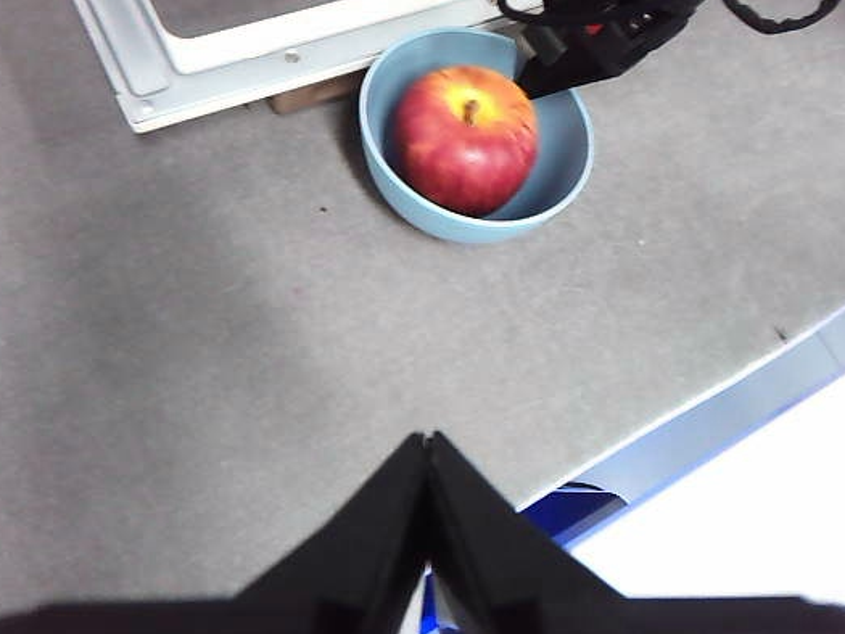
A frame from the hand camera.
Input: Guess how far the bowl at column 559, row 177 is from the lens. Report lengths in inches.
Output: 15in.
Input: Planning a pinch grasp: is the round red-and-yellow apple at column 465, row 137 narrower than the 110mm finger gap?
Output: Yes.
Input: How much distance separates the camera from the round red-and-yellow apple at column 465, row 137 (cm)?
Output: 34cm.
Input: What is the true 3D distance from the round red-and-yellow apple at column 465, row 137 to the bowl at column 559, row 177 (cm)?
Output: 6cm.
